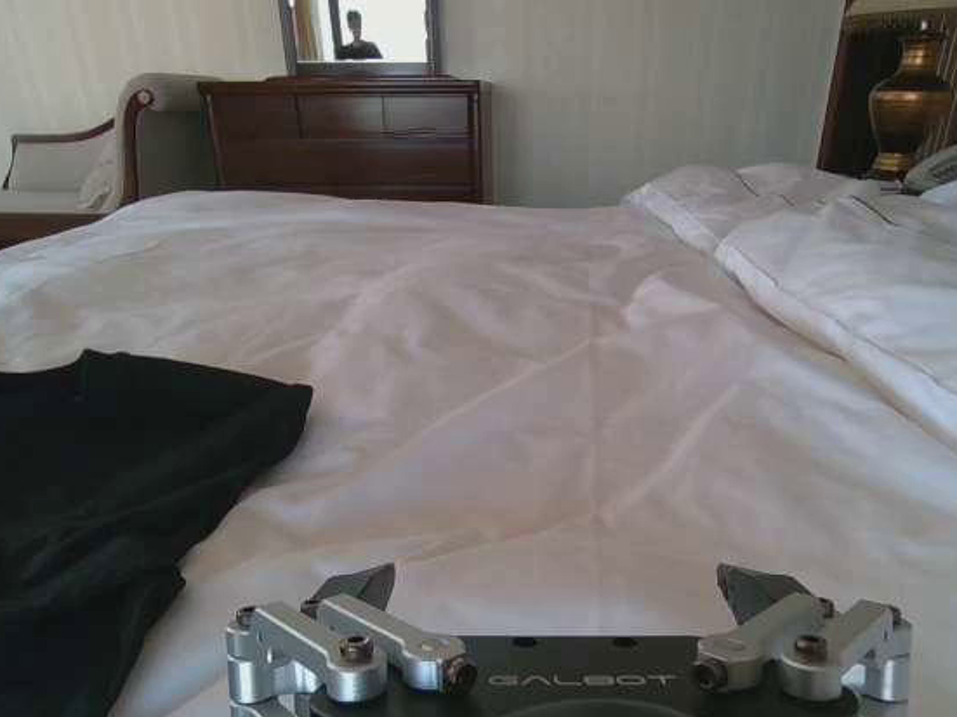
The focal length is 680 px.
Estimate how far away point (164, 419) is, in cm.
48.4
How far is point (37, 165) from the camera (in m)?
3.24
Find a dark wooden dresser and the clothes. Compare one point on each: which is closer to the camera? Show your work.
Dark wooden dresser: pixel (346, 141), depth ≈ 281.3 cm
Clothes: pixel (99, 471), depth ≈ 44.1 cm
Comparison: 44.1 < 281.3
Closer to the camera: clothes
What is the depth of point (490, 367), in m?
0.59
